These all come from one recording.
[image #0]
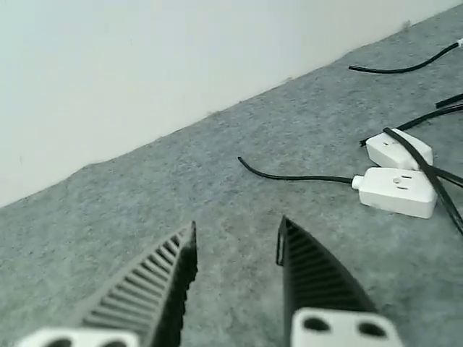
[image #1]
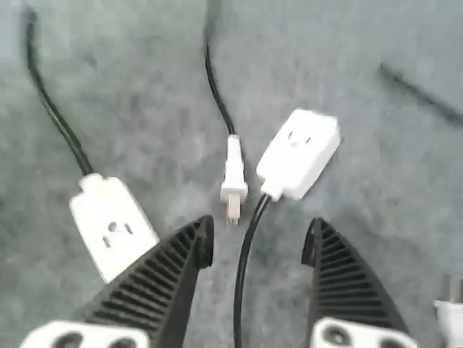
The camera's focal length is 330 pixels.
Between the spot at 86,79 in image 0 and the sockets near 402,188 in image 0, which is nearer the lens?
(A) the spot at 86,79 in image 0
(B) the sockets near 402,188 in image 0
(B)
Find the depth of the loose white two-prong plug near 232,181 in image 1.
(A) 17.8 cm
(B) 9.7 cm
(A)
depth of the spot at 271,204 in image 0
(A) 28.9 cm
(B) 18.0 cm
(A)
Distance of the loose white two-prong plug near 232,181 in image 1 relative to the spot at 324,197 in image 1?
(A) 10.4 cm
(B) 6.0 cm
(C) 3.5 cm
(B)
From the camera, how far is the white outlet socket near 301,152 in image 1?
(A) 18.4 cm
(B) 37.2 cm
(A)
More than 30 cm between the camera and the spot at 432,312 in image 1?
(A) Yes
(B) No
(B)
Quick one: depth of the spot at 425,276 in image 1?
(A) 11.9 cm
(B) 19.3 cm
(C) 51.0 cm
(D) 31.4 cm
(B)
